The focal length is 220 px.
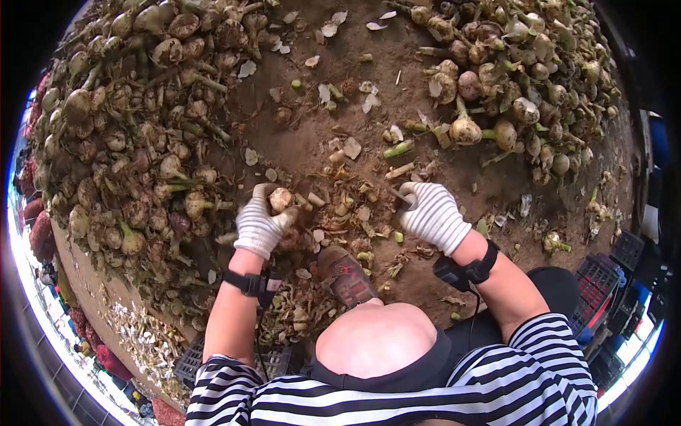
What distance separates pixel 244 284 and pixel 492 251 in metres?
0.352

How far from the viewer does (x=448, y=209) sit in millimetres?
269

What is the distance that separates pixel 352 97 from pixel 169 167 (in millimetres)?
400

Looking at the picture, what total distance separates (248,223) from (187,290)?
461mm

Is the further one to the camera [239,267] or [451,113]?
[451,113]

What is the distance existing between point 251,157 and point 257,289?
0.859 ft

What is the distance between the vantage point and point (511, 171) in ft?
1.309

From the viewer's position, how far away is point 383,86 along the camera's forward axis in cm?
36.3

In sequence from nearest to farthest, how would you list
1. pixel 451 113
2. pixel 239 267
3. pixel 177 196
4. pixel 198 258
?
pixel 239 267, pixel 451 113, pixel 177 196, pixel 198 258

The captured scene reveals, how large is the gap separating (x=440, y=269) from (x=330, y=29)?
0.480 meters

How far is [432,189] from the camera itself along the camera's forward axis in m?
0.274

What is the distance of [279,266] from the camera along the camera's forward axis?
18.98 inches

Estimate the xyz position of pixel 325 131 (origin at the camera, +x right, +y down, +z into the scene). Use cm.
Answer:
(-3.3, -17.0, 39.9)

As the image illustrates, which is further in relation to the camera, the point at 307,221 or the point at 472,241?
the point at 307,221

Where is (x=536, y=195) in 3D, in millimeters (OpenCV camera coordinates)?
(527, -64, 419)

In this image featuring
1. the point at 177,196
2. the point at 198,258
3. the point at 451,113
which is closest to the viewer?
the point at 451,113

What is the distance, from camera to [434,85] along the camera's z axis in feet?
1.057

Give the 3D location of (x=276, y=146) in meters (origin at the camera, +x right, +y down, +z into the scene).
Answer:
(-0.132, -0.146, 0.408)

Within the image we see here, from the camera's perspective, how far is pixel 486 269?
240 millimetres

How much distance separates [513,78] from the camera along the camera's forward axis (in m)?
0.259

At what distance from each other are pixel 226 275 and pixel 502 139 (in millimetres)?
557

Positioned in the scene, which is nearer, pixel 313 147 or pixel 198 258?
pixel 313 147

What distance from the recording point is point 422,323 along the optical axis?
188mm
